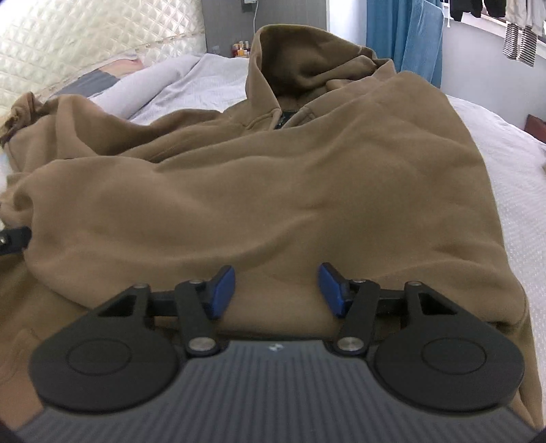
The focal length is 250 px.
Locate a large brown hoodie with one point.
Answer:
[273, 177]

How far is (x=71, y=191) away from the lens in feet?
0.556

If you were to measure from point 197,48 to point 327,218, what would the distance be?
117.3cm

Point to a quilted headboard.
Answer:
[85, 44]

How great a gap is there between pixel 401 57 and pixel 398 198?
2123mm

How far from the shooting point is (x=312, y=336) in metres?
0.104

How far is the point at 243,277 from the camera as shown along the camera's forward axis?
0.131 metres

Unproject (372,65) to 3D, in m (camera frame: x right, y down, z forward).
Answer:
(0.203, -0.324, 0.457)

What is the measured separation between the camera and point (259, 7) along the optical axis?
109.9 cm

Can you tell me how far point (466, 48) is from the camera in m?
1.257

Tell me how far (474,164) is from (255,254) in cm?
16.5

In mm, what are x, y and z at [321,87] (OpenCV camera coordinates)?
(79, -234, 421)

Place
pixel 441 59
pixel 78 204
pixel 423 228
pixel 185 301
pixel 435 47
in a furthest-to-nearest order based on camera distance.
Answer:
pixel 441 59
pixel 435 47
pixel 78 204
pixel 423 228
pixel 185 301

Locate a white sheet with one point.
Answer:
[532,211]

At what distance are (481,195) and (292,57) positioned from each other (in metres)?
0.399

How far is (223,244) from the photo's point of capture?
0.145 m

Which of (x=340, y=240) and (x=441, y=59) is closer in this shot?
(x=340, y=240)

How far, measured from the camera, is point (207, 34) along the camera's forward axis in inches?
37.96

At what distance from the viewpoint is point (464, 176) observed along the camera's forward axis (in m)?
0.138

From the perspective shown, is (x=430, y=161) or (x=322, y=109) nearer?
(x=430, y=161)
